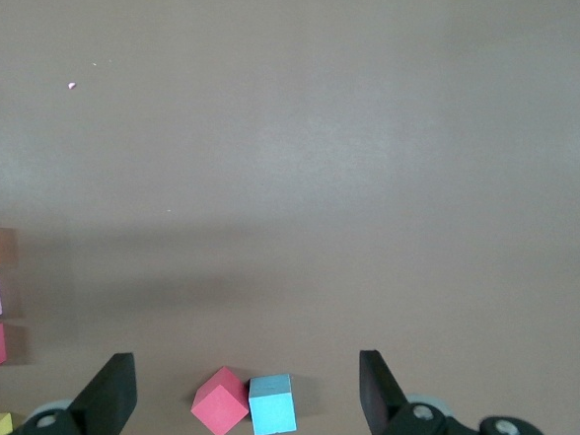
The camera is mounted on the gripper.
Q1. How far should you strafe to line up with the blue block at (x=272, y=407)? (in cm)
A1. 1.3 centimetres to the right.

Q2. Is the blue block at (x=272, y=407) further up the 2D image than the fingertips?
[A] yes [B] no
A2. B

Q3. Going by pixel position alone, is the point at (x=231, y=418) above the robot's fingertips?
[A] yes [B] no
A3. B

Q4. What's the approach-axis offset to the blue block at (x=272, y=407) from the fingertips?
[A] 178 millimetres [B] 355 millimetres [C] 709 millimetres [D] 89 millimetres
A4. B

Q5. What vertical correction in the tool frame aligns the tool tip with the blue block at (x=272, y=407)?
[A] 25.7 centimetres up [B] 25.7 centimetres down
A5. B

